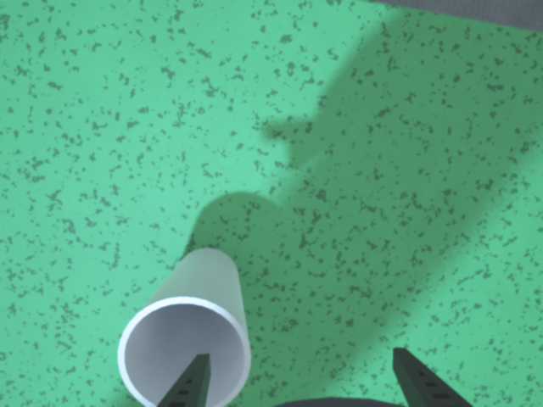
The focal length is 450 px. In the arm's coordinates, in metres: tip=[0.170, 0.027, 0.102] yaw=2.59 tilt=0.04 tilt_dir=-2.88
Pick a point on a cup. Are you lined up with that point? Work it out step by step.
Cup: at (189, 331)
Where the gripper would land: (276, 232)
Gap right in the picture ≈ -0.061 m
Gap up in the picture ≈ -0.054 m
Picture right, in the arm's axes = (cos(yaw), sin(yaw)) = (cos(2.59), sin(2.59)) = (-0.852, 0.524)
Picture up, in the arm's axes = (-sin(yaw), cos(yaw)) = (-0.524, -0.852)
Move = gap right · picture right + gap up · picture up = -0.061 · (-0.852, 0.524) + (-0.054) · (-0.524, -0.852) = (0.080, 0.014) m
Target = tip + move = (0.170, 0.027) + (0.080, 0.014) = (0.250, 0.041) m
Length of the move = √(0.080² + 0.014²) = 0.081 m
Lined up (within 0.02 m)? 0.081 ≥ 0.02, so no
